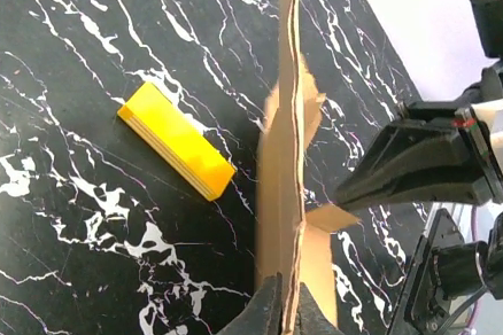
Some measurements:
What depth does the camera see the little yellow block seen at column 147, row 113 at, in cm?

29.4 cm.

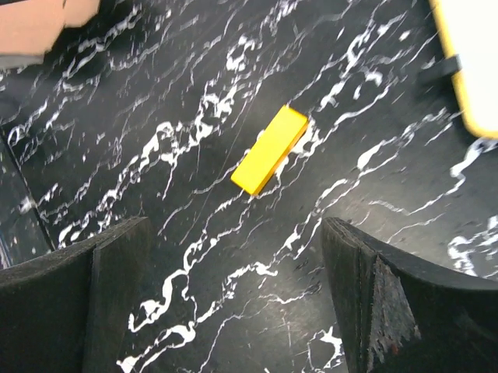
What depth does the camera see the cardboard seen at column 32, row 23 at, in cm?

44.1 cm.

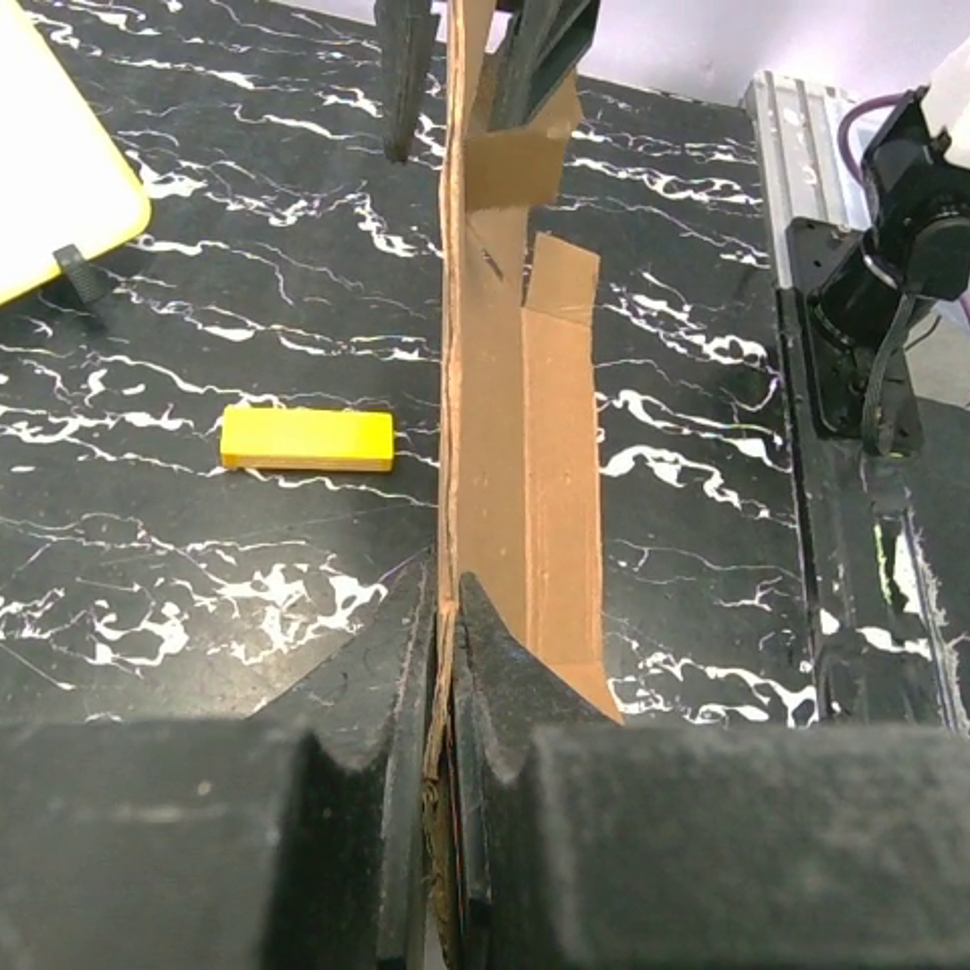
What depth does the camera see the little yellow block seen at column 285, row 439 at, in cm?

40.6 cm.

